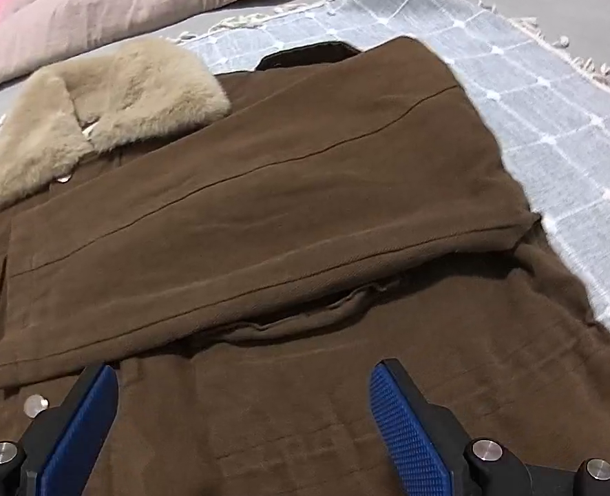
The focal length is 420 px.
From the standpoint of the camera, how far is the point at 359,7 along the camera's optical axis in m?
0.505

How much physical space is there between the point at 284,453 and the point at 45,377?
5.91 inches

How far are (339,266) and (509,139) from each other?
19.6 centimetres

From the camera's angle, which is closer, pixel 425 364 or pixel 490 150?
pixel 425 364

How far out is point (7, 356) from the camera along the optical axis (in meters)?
0.218

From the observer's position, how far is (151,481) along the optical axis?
0.528ft

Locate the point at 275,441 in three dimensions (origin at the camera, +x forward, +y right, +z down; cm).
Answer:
(17.0, -1.1, 8.3)

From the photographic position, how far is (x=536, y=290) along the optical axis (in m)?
0.194

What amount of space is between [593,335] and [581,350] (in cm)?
1.0

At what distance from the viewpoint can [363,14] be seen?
19.79 inches

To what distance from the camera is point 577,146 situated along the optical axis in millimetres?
286

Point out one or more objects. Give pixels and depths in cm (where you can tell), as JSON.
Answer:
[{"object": "large brown coat", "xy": [244, 253], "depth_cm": 23.4}, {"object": "beige fur collar", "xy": [100, 116]}]

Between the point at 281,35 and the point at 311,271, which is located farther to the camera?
the point at 281,35

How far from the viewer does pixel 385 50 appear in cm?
32.4

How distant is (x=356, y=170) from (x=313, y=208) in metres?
0.040

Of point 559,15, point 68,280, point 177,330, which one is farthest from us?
point 559,15

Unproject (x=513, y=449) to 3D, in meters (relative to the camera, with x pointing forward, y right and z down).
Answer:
(0.144, 0.088, 0.080)

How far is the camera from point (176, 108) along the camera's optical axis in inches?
13.20
